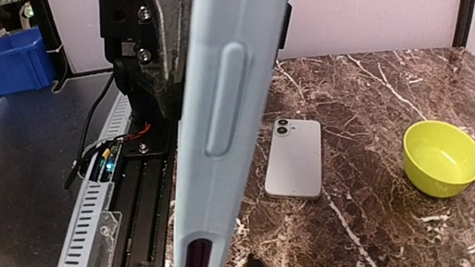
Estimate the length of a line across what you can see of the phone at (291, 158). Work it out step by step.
Physical size ~ 6.9 cm
Endpoints: (269, 157), (321, 160)
Apparent size = sqrt((321 - 269)**2 + (160 - 157)**2) = 52 px
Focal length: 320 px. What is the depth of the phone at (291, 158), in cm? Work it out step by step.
Distance from the camera = focal length * physical size / apparent size = 320 * 6.9 / 52 = 42.5 cm
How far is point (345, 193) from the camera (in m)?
0.349
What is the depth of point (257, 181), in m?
0.390
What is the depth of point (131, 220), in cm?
36.6
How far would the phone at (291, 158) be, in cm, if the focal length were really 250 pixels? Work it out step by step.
Distance from the camera = focal length * physical size / apparent size = 250 * 6.9 / 52 = 33.2 cm
